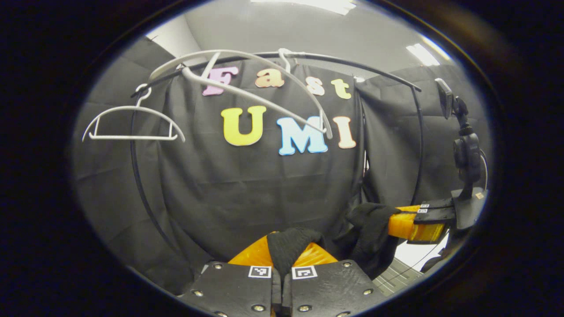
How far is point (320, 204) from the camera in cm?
99.0

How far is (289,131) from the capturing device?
40.27 inches

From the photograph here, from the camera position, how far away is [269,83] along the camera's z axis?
0.97 meters

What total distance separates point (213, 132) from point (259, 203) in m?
0.65

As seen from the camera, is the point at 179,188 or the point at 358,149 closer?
the point at 179,188

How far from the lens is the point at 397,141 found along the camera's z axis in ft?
2.79

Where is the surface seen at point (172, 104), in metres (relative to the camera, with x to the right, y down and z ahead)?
(-0.876, -0.509, 0.785)

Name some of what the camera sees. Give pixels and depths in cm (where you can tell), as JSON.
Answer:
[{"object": "black garment", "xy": [291, 246]}, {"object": "rail", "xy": [353, 64], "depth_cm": 27.3}]

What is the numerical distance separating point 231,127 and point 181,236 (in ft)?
3.32

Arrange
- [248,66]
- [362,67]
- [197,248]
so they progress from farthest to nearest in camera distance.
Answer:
1. [248,66]
2. [197,248]
3. [362,67]

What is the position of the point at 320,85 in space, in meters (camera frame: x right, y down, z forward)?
(0.326, -0.721, 1.007)

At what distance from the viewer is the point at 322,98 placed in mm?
999

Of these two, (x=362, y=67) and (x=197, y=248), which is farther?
(x=197, y=248)

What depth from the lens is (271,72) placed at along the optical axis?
0.98 meters

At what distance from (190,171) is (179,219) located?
431 mm

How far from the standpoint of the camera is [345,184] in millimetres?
1052

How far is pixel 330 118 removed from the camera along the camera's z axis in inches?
39.86

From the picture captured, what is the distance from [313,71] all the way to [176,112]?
1.23 metres
